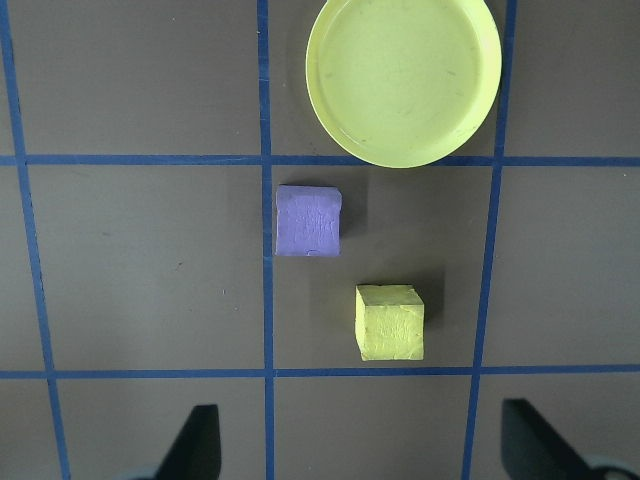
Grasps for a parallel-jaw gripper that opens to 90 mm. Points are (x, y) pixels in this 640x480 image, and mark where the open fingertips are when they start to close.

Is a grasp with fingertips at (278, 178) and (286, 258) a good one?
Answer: Yes

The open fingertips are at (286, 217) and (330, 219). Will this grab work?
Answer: No

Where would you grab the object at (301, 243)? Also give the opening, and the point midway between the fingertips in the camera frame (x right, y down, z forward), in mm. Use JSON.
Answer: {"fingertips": [[268, 217], [349, 219]], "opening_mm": 79, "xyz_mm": [-15, -21, 455]}

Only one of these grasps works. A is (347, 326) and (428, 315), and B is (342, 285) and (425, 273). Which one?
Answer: A

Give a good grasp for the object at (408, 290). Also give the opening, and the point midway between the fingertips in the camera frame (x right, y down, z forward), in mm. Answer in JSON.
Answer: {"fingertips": [[349, 320], [427, 319]], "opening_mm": 82, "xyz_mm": [67, 85, 483]}

